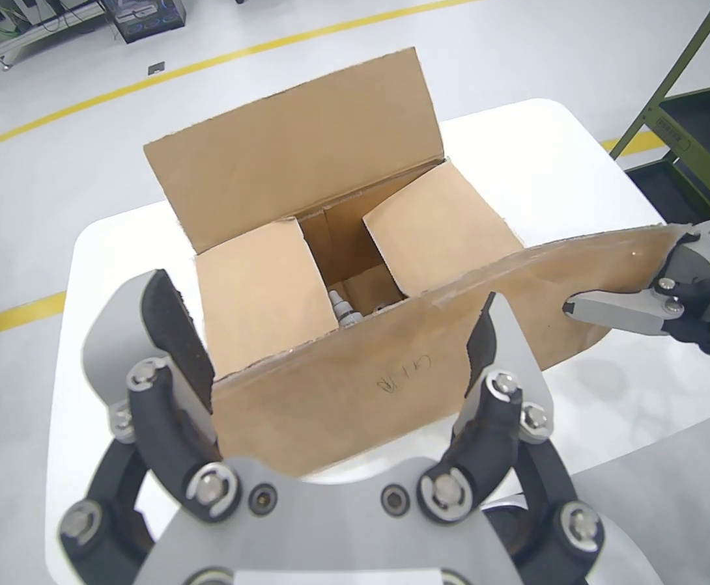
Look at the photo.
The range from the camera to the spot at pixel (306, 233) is 36 centimetres.
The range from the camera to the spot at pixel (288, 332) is 28 centimetres.
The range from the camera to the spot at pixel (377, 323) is 18 centimetres.
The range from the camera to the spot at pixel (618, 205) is 50 centimetres.
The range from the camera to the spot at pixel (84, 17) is 199 centimetres.
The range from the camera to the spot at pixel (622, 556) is 55 centimetres.
